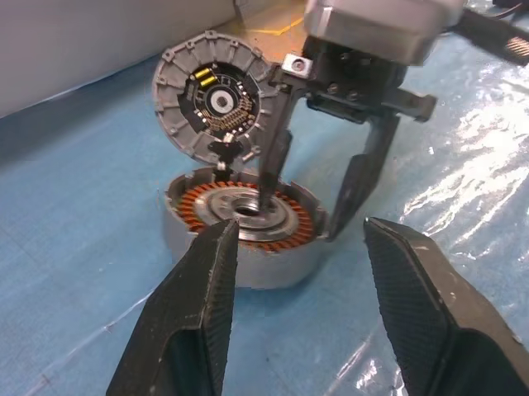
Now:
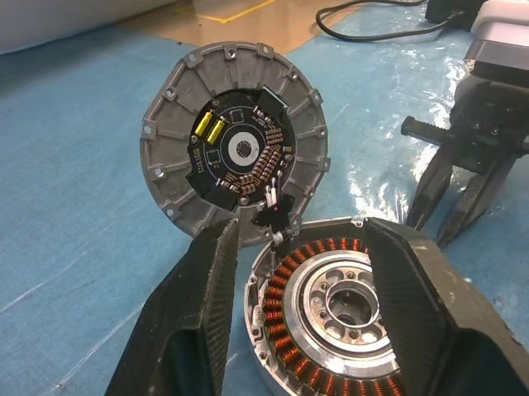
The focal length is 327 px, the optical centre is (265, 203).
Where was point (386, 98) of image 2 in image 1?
[463, 92]
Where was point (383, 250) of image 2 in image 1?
on the gripper
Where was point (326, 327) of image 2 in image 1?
hidden
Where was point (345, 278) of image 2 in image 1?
hidden
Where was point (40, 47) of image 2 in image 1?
[114, 77]
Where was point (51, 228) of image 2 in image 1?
[148, 242]
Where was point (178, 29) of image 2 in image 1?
hidden
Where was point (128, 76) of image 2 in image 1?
hidden
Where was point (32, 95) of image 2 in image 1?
[113, 120]
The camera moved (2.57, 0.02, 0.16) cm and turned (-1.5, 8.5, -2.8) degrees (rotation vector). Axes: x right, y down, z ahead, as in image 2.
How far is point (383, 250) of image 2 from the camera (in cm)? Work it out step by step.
Match in image 1: it moves with the camera, so can't triangulate
Depth ≈ 8.8 cm
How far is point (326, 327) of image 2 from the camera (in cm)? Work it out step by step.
Match in image 1: hidden, so can't triangulate
Depth ≈ 13.8 cm
